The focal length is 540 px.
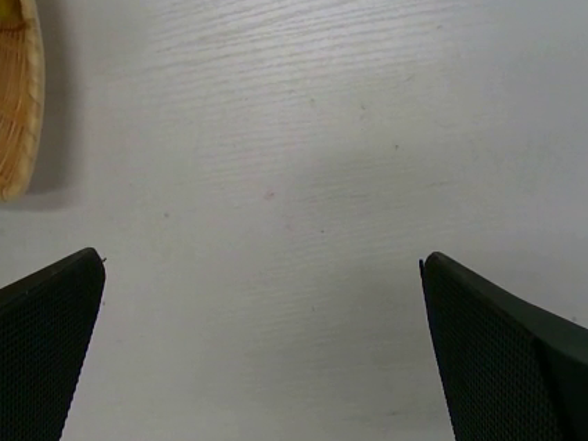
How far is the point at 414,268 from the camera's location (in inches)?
12.43

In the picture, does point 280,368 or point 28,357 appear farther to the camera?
point 280,368

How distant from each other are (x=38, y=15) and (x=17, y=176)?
0.343ft

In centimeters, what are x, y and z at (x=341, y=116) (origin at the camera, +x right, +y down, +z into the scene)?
(2.7, -5.9, 30.9)

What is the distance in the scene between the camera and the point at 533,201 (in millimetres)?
302

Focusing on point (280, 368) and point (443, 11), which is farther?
point (280, 368)

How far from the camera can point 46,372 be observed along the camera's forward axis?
0.387 ft

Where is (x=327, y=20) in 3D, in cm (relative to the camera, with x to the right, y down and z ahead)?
(1.9, -11.4, 30.3)

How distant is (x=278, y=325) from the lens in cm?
33.1

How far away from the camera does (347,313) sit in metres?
0.324

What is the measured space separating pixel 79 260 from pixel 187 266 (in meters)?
0.196

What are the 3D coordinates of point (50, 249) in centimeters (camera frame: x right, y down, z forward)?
(-15.7, 1.9, 34.4)

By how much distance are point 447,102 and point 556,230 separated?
9.3 cm

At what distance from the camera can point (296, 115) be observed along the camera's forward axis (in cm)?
31.2

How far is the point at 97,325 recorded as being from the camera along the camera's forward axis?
347 mm

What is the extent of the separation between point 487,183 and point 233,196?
0.146 m

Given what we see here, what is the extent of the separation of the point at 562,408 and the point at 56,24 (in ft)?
1.113

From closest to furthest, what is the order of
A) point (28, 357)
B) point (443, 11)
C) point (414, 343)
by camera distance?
point (28, 357)
point (443, 11)
point (414, 343)

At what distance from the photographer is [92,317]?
0.147m

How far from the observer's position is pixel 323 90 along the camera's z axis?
308mm

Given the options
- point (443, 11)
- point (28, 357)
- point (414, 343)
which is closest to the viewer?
point (28, 357)

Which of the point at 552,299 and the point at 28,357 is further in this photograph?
the point at 552,299

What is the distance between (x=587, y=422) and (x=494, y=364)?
0.030m
